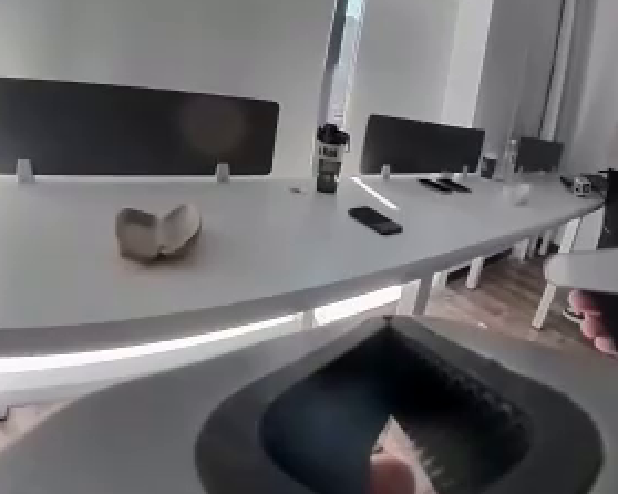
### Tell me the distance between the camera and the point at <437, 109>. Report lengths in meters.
1.63

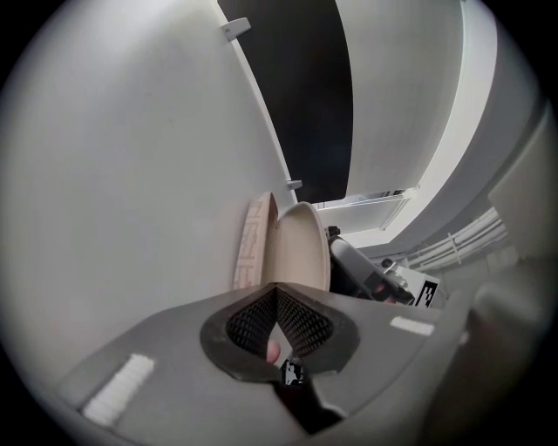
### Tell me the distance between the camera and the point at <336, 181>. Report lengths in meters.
0.51

